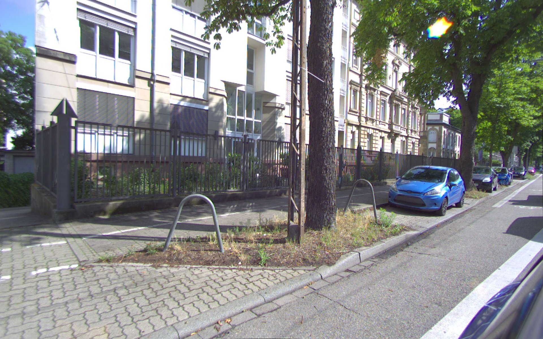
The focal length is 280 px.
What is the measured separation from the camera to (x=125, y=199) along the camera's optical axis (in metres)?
7.83

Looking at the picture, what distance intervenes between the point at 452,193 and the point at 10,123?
30003 mm

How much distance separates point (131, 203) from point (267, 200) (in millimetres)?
4013

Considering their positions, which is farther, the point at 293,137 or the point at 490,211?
the point at 490,211

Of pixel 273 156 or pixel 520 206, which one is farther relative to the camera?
pixel 273 156

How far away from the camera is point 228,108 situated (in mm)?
18104

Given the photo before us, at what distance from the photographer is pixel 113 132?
1199 cm

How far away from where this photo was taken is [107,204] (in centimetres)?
639

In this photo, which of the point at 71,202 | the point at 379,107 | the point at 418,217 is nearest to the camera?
the point at 71,202

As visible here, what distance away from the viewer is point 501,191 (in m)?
16.5

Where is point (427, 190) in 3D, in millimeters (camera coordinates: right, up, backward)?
(4854, -703, -8527)

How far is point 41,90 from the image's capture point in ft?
33.2

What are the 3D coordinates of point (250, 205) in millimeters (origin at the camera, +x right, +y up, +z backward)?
(-515, -1089, -8100)

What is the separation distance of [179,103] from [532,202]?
52.9 feet

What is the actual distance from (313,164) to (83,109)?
10.2 metres

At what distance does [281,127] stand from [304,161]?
47.9 feet

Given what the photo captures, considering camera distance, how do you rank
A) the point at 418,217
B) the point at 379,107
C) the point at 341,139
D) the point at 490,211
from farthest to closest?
the point at 379,107 > the point at 341,139 > the point at 490,211 > the point at 418,217

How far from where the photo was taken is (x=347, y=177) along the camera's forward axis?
56.5 ft

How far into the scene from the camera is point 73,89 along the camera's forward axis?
10818 mm

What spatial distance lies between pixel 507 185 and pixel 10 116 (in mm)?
36968

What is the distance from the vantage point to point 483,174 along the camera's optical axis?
1620 centimetres

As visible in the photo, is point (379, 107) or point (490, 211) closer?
point (490, 211)

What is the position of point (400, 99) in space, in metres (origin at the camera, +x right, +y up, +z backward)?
(15.22, 7.41, -32.30)
